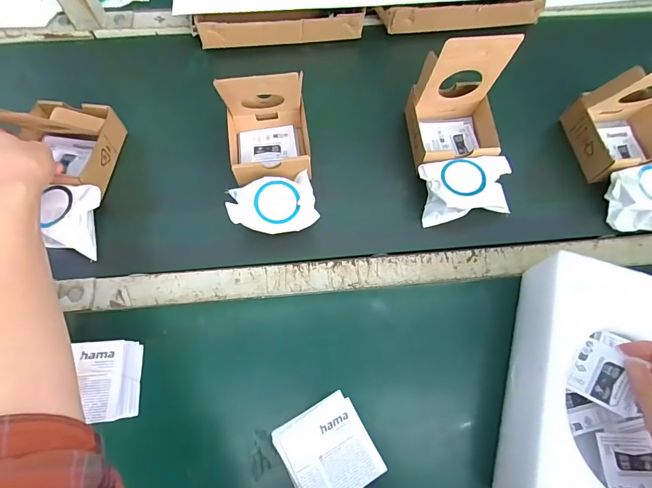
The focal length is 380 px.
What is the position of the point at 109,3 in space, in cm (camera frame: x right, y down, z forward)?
(-34.4, -38.2, 60.5)

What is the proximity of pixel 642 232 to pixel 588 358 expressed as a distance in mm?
236

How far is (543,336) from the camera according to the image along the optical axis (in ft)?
1.187

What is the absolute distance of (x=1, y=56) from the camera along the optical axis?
58.5 cm

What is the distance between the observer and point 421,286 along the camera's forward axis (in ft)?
1.482

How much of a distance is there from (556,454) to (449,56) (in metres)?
0.402

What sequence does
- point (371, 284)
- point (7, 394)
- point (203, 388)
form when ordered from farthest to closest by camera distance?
point (371, 284)
point (203, 388)
point (7, 394)

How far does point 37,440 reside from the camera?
225mm

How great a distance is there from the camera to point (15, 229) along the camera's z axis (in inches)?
11.92

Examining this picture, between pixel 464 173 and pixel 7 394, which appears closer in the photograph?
pixel 7 394

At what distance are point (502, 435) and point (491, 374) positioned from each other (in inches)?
2.42

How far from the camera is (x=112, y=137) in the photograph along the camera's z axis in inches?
19.52

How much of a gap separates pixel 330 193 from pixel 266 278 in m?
0.156

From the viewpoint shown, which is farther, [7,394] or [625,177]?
[625,177]

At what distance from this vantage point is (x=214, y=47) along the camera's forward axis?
1.857 feet

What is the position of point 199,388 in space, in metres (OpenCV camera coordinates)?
(-0.134, 0.153, 0.402)

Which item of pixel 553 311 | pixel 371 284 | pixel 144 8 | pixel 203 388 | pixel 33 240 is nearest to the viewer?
pixel 33 240

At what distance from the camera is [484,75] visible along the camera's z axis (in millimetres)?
461

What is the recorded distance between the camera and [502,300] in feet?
1.467

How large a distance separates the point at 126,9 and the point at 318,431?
0.681 m

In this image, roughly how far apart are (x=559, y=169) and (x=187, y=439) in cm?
59.5

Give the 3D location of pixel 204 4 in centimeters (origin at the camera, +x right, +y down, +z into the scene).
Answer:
(-18.3, -36.0, 57.2)
